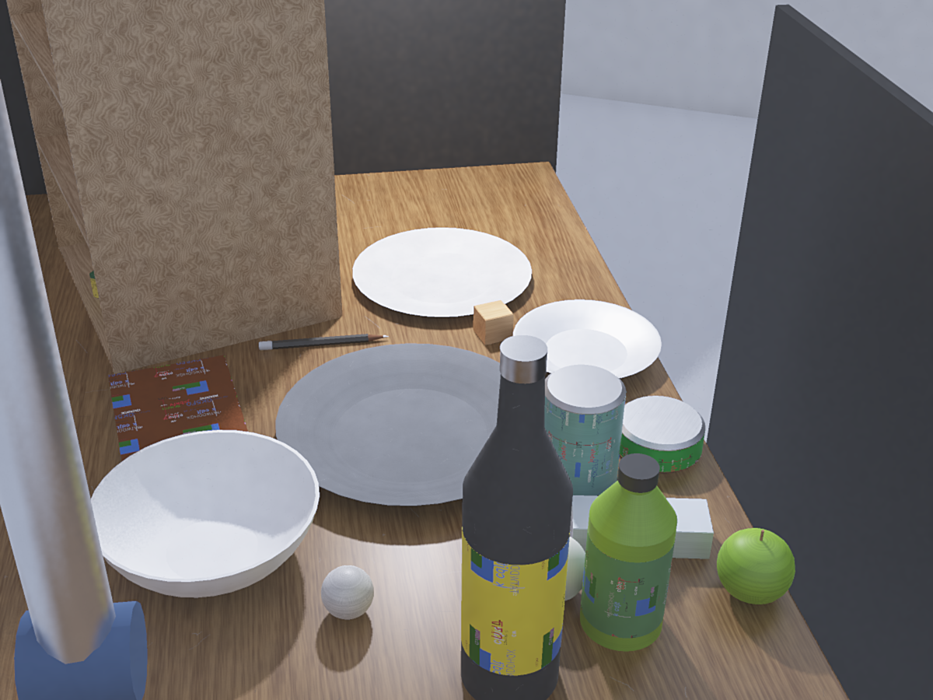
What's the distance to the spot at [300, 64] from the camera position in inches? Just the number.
45.0
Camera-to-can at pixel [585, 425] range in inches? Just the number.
39.4
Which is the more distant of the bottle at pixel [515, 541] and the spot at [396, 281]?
spot at [396, 281]
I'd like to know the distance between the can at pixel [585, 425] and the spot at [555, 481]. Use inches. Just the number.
9.5
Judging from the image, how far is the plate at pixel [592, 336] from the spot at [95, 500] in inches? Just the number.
22.5
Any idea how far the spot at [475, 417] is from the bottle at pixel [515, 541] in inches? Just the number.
15.6
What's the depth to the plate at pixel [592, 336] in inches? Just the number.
50.6
